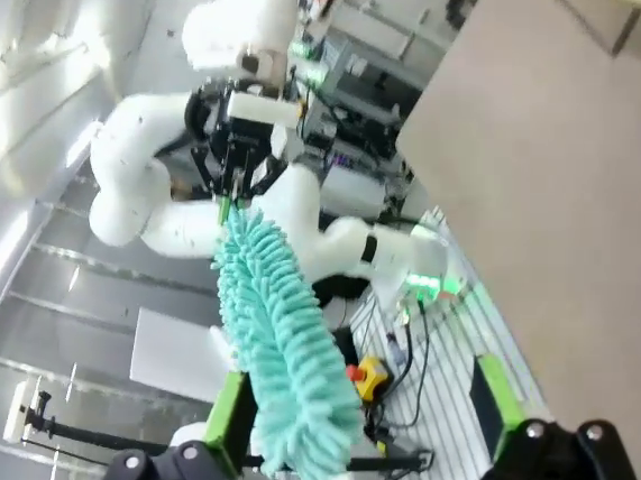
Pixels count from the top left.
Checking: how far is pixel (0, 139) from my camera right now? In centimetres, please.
About 212 cm from the camera.
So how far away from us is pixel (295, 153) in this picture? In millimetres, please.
I'd say 2219 mm.
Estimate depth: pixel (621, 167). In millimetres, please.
Roughly 370 mm.
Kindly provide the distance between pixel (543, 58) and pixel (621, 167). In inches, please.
~10 in
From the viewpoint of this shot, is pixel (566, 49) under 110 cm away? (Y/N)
Y
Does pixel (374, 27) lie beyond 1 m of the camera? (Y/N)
Y
